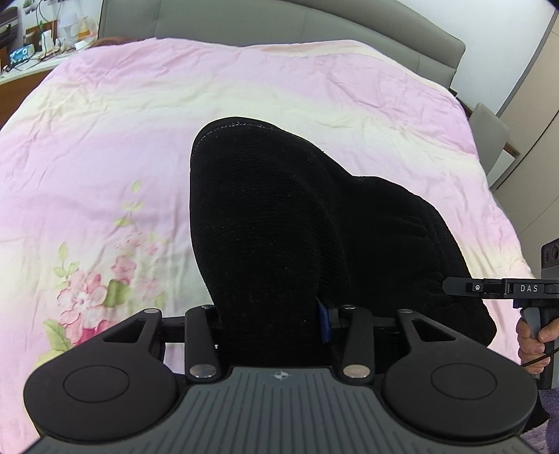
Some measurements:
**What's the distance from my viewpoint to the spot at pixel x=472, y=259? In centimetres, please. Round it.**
49 cm.

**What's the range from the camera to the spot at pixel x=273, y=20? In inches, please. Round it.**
32 in.

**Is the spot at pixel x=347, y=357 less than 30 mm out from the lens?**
No.

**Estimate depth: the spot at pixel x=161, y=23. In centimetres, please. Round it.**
74 cm.

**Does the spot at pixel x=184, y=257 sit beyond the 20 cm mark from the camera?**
Yes.

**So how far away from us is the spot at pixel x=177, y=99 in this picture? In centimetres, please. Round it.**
50 cm.

